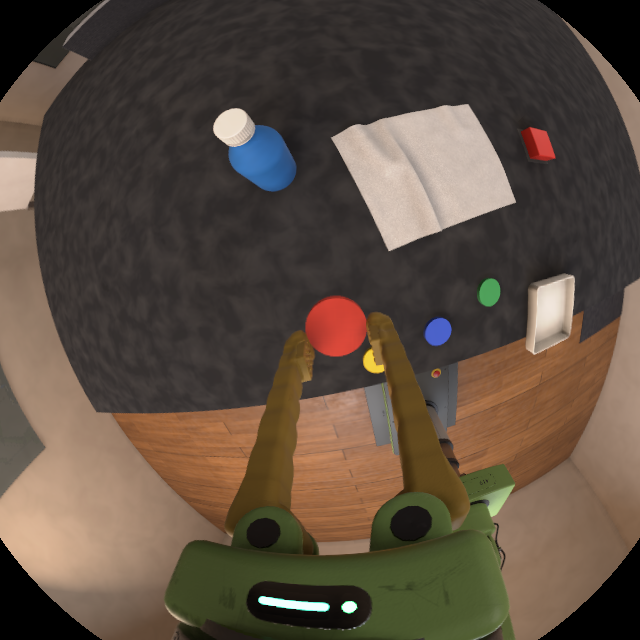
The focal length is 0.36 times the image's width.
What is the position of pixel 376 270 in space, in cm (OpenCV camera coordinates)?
(7.6, -6.7, 30.5)

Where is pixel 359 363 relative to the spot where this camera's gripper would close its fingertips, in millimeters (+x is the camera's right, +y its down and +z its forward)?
(46, 53, 178)

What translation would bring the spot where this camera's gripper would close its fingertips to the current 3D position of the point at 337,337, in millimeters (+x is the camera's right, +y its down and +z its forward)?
(-2, -1, -5)

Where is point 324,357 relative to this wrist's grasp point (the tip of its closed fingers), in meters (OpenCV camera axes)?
(-0.008, 0.043, 0.178)

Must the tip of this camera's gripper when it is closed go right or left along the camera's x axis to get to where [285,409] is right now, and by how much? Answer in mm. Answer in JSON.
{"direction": "left", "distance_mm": 29}

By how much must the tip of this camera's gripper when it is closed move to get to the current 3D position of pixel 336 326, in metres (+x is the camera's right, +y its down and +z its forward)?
(-0.003, -0.009, -0.007)

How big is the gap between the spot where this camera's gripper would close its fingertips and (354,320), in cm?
1.9

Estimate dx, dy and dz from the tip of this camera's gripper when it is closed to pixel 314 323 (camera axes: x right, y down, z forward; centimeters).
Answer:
(-1.8, -1.1, -0.7)

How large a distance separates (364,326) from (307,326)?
1.60 inches

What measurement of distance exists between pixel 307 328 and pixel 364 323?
0.04 m

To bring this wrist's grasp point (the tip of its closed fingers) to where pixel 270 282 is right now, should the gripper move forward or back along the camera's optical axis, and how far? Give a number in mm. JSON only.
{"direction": "forward", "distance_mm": 147}

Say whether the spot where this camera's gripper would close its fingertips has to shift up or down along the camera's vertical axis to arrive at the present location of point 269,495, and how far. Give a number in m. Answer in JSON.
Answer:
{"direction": "down", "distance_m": 0.037}

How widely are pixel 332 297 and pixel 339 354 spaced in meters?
0.04

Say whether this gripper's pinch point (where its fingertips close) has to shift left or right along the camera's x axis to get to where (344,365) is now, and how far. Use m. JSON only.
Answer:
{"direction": "right", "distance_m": 0.023}

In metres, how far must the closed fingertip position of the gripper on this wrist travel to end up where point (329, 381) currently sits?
0.21

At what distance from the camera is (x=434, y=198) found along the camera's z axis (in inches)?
10.43

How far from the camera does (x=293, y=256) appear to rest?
1.004ft

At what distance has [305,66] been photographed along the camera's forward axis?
204 millimetres

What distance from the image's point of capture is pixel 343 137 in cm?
24.4

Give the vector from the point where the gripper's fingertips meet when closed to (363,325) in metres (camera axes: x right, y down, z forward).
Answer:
(0.016, -0.010, -0.008)
